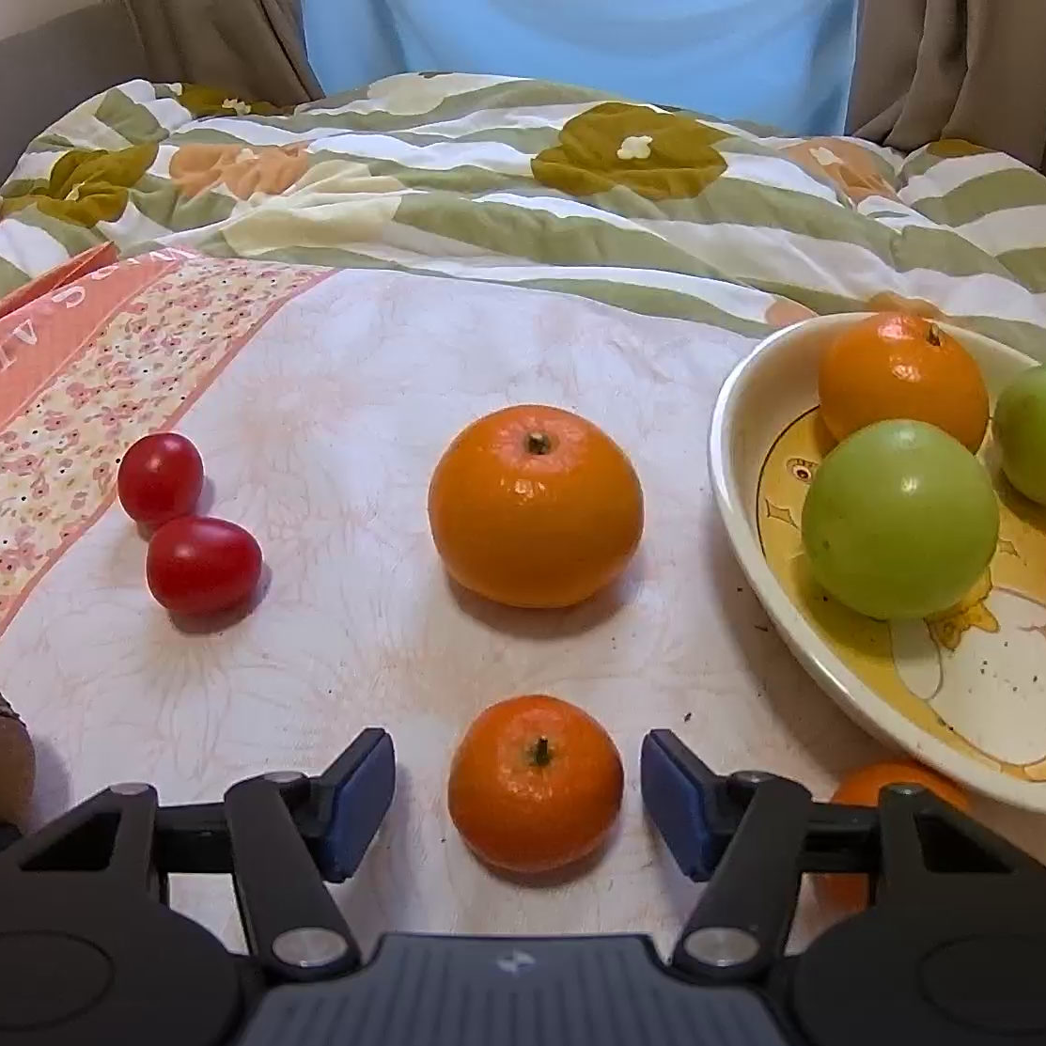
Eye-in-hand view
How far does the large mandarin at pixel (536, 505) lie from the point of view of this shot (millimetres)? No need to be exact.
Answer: Approximately 171 mm.
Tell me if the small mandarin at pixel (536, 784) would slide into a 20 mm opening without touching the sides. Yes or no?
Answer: no
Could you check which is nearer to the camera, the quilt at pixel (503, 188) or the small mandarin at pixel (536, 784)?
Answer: The small mandarin is the nearer one.
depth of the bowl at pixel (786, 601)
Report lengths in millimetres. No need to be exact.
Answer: I'd say 154 mm.
